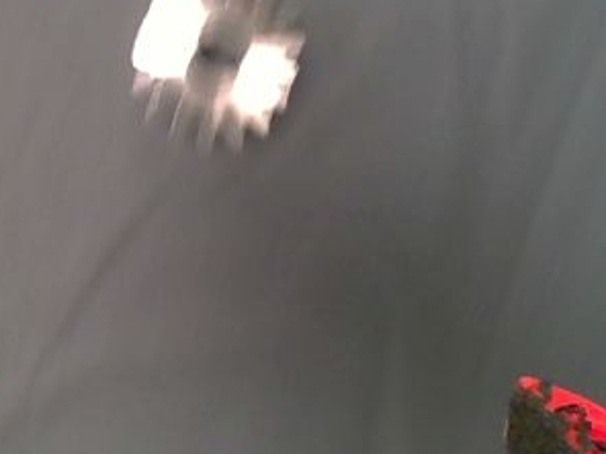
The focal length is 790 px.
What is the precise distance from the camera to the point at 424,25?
27.7 centimetres

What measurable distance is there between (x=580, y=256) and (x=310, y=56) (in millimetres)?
127

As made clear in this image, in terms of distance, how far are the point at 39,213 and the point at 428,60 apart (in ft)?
0.48

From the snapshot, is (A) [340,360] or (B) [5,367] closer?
(B) [5,367]

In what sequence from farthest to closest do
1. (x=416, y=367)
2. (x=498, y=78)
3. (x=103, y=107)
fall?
(x=416, y=367) > (x=498, y=78) > (x=103, y=107)

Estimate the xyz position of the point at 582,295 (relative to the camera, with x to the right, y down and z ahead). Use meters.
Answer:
(0.103, 0.025, 0.315)

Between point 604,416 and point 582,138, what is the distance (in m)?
0.23

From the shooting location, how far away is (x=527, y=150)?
0.968 feet

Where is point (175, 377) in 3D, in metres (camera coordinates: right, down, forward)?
(-0.049, 0.057, 0.295)

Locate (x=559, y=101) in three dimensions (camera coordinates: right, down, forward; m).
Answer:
(0.090, -0.045, 0.294)

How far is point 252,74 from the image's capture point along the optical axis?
0.27m

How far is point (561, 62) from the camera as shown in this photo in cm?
29.1

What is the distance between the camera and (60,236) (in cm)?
27.2

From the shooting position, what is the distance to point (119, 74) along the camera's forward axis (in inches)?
10.30

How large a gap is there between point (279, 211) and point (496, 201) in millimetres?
79

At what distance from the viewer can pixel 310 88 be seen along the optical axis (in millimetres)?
275

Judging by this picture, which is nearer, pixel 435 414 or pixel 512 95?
pixel 512 95

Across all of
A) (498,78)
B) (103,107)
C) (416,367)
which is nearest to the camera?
(103,107)

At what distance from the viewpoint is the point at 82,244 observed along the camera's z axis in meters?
0.28

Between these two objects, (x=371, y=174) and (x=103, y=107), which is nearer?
(x=103, y=107)

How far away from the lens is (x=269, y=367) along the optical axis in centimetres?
30.1

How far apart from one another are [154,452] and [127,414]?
19mm

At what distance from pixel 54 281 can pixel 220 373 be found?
0.234 ft
